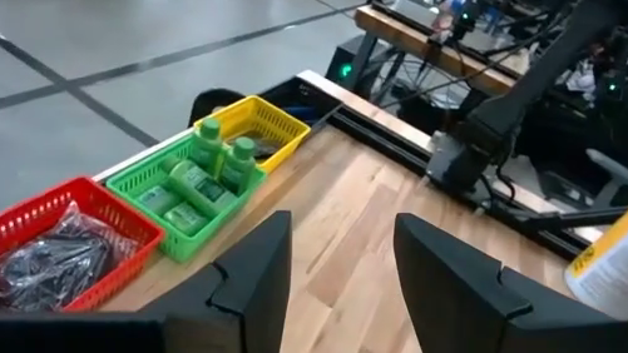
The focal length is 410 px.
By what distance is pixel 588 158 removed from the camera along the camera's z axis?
2039 millimetres

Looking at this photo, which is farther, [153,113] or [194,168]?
[153,113]

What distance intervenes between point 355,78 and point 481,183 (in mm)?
1307

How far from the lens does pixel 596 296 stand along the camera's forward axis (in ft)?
2.03

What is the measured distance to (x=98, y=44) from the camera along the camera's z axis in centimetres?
237.5

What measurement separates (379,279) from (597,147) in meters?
2.03

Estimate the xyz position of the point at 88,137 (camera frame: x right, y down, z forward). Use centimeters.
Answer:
(-98.5, -17.3, 174.5)

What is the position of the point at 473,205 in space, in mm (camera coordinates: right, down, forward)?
(286, 52, 734)

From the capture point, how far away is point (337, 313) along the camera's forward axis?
0.46 meters

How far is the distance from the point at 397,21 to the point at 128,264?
5.768 feet

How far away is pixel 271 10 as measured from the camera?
3.97 m

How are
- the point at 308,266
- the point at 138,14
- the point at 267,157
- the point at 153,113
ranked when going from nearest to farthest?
the point at 308,266, the point at 267,157, the point at 153,113, the point at 138,14

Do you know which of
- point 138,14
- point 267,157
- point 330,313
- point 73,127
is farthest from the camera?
point 138,14

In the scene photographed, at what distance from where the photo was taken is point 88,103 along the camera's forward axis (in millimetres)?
1925

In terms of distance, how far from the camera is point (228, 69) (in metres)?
2.72

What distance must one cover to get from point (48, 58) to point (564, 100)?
9.005 feet

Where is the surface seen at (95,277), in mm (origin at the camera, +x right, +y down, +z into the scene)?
(-190, 88, 350)

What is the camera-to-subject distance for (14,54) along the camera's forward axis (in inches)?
79.73

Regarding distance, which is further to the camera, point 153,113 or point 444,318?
point 153,113

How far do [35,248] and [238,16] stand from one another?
357.9 centimetres

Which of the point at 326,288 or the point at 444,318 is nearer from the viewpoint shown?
the point at 444,318

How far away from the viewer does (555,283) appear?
64.8cm

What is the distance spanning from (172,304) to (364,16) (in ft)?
6.15
